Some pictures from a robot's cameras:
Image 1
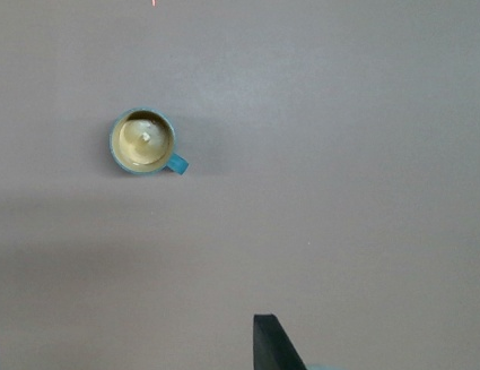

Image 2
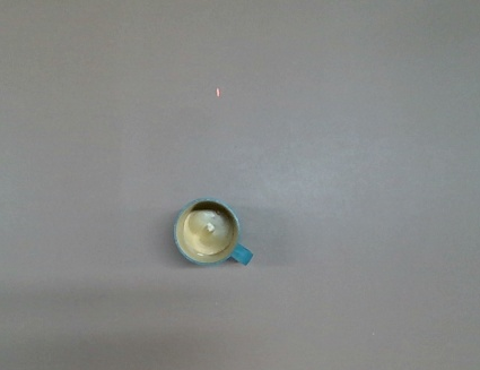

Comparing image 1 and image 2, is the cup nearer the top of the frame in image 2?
No
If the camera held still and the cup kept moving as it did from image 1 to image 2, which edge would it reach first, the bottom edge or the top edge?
The bottom edge
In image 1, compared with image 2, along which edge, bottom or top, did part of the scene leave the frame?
Top
